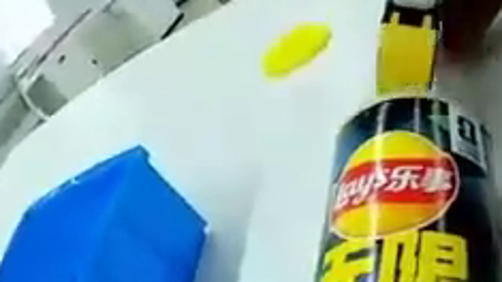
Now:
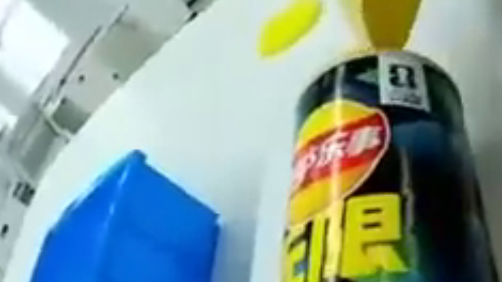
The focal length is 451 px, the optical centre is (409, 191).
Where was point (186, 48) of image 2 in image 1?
[186, 50]
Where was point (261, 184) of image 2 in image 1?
[255, 199]
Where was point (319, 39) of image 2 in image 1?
[329, 71]
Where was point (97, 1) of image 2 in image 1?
out of view
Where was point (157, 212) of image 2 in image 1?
[152, 210]
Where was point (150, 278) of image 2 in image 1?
[139, 274]
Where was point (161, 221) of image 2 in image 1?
[155, 219]
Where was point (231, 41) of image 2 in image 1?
[231, 52]
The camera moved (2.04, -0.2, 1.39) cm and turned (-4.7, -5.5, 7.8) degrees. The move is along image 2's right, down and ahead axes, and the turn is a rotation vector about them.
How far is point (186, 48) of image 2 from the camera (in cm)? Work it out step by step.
Same point in image 1: (186, 50)
Lens distortion: too large to triangulate
Depth: about 57.5 cm
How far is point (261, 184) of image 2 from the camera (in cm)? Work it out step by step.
Same point in image 1: (255, 199)
Lens distortion: too large to triangulate
Depth: about 27.2 cm
